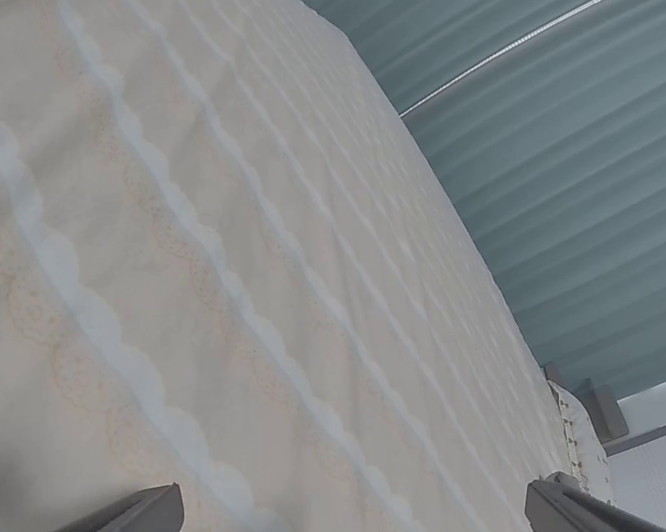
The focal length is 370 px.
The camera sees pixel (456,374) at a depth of 42 centimetres.
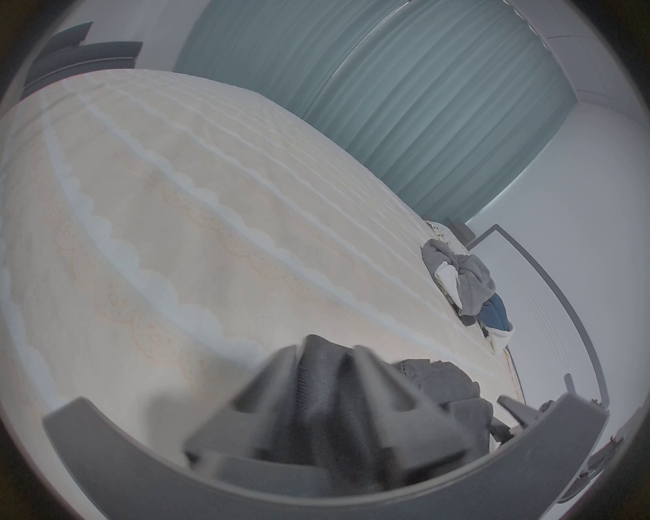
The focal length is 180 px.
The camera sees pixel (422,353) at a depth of 17 centimetres.
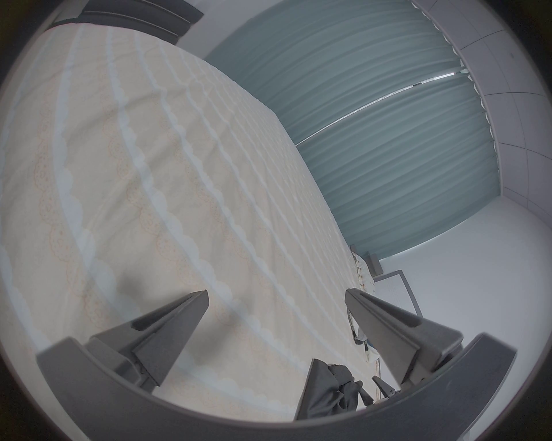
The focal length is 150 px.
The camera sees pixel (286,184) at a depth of 47 centimetres.
